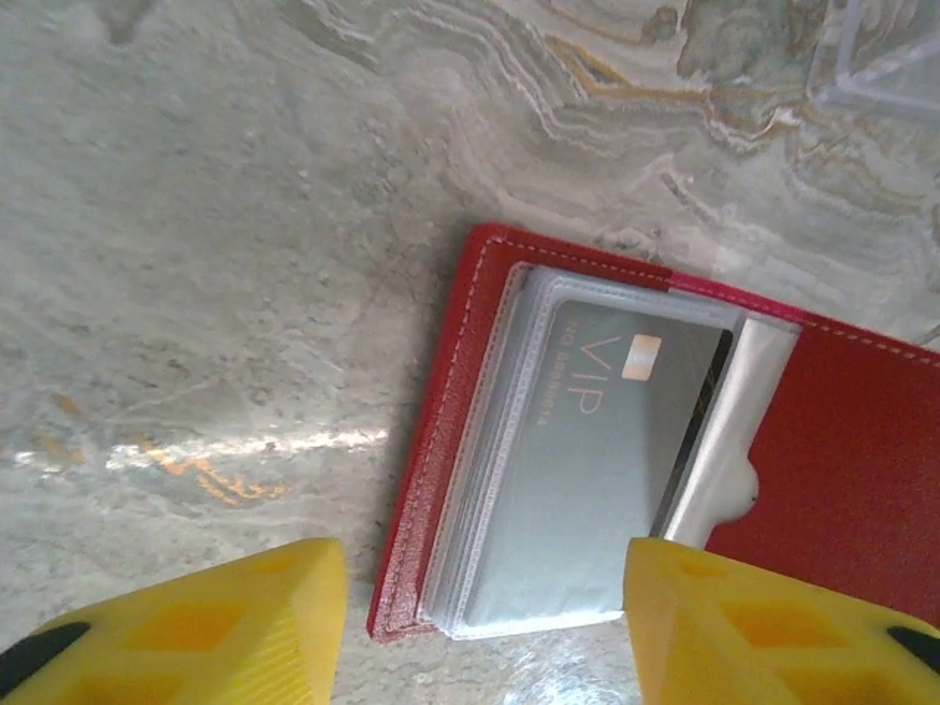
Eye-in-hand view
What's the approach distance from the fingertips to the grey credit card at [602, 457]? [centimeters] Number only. 4.9
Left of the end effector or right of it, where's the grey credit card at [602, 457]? right
